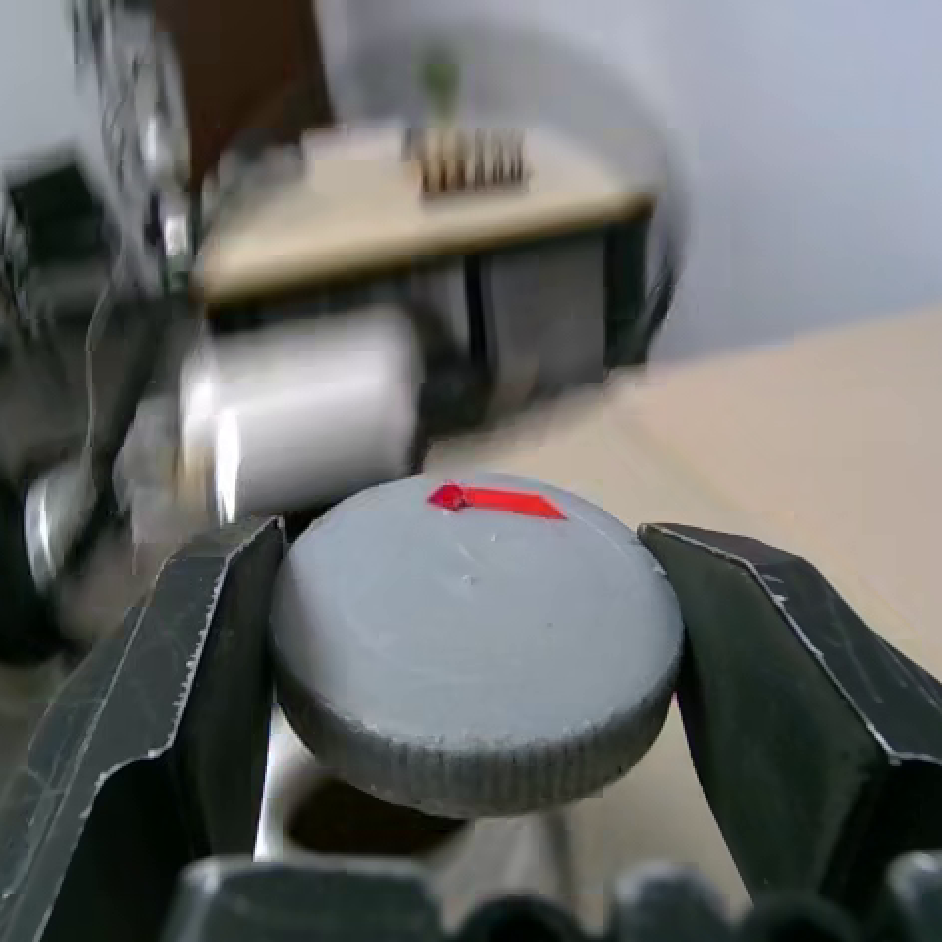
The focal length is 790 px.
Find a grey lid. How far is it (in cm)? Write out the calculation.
Position in the image: (473, 629)
Endpoints: (274, 652), (681, 642)
Span in the image = √((681 − 274)² + (652 − 642)²) = 407 px
Physical span ≈ 4.4 cm
Depth = focal length × physical span ÷ span in the image = 790 × 4.4 ÷ 407 = 8.5 cm
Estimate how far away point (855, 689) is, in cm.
6.3
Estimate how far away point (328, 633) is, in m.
0.085
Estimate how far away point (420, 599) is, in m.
0.089
